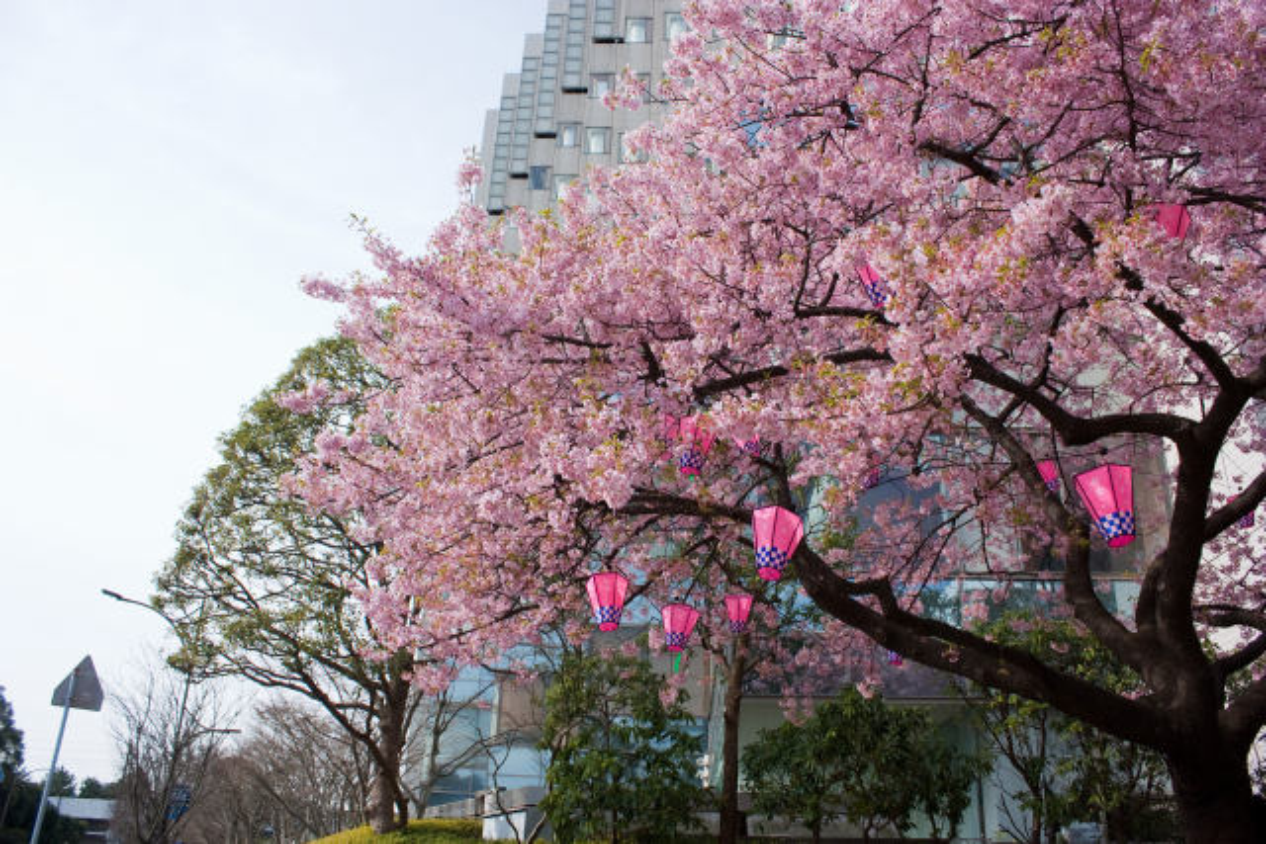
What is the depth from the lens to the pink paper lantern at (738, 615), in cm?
868.0
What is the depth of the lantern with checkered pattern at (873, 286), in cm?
628.9
